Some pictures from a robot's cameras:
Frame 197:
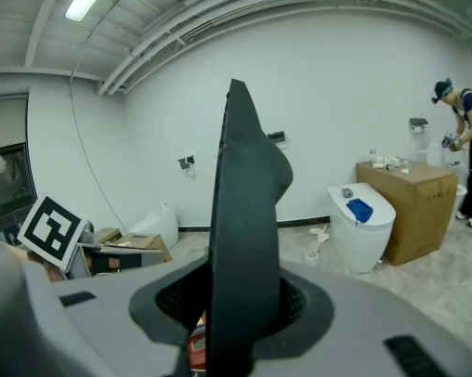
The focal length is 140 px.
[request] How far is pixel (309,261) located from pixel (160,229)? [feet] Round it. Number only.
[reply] 5
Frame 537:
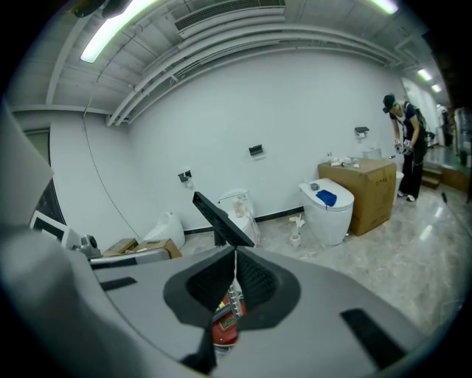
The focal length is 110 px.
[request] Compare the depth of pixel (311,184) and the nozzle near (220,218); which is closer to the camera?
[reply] nozzle near (220,218)
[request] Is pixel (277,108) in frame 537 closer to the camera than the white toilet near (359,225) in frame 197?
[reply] no
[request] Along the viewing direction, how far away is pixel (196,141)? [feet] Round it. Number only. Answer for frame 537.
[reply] 5
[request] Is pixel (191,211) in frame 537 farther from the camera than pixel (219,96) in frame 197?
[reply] yes
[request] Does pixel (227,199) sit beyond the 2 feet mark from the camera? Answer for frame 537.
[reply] yes
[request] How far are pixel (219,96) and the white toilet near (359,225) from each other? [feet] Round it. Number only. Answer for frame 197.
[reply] 6
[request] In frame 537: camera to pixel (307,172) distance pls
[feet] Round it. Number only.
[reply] 4
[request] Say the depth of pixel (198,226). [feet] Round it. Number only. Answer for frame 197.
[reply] 6
